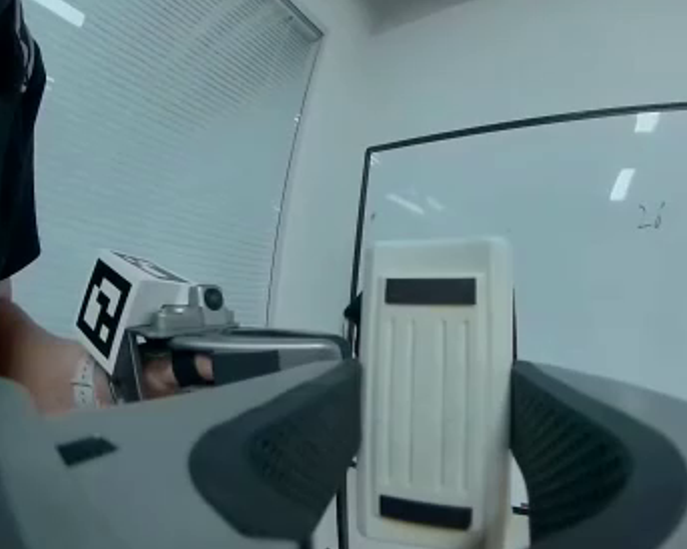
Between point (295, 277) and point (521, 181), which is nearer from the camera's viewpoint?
point (521, 181)

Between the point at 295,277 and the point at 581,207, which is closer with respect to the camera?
the point at 581,207

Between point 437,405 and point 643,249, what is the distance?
634 millimetres

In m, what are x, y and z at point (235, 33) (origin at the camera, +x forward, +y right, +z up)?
(0.894, -0.444, 0.820)

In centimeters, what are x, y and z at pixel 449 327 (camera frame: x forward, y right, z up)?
(10.5, 3.7, -2.0)

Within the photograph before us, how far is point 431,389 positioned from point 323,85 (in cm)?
138.5

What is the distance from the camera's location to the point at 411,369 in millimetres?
111

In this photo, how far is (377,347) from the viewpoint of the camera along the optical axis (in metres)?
0.118

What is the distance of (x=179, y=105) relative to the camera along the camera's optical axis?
847 millimetres

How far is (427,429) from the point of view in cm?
10.8

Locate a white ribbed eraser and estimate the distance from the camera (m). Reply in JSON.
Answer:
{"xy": [435, 391], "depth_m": 0.107}

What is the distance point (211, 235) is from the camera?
3.278ft

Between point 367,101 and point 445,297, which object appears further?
point 367,101

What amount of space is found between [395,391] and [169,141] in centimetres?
102.4

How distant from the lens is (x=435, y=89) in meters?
1.078

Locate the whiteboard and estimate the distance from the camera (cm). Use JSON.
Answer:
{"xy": [633, 303], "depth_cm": 42.3}

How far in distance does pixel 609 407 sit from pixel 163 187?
1.057 meters

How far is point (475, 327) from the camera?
0.333 ft

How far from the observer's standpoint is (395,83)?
4.001 ft
